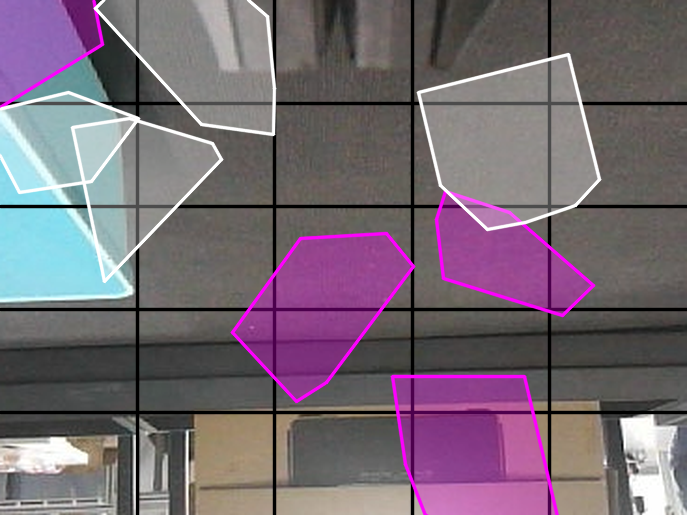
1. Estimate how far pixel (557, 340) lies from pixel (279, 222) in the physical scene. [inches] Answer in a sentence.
The segment joining pixel (279, 222) and pixel (557, 340) has a length of 19.1 inches.
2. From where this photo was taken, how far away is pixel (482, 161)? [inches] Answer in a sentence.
From the lens, pixel (482, 161) is about 23.1 inches away.
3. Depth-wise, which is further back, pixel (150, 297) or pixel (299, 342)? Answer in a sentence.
Checking pixel (150, 297) against pixel (299, 342), the farther from the camera turns out to be pixel (299, 342).
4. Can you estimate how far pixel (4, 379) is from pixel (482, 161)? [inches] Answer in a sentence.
Measured point to point, pixel (482, 161) and pixel (4, 379) are 26.8 inches apart.
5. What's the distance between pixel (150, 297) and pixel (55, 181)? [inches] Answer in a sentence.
Between pixel (150, 297) and pixel (55, 181), the distance is 20.7 inches.
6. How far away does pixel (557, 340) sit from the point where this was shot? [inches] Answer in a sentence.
The range from the camera to pixel (557, 340) is 41.3 inches.
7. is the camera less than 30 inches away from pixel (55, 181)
yes
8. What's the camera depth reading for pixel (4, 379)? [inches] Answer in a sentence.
In camera coordinates, pixel (4, 379) has a depth of 41.0 inches.
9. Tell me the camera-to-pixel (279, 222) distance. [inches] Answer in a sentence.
The estimated depth of pixel (279, 222) from the camera is 26.9 inches.
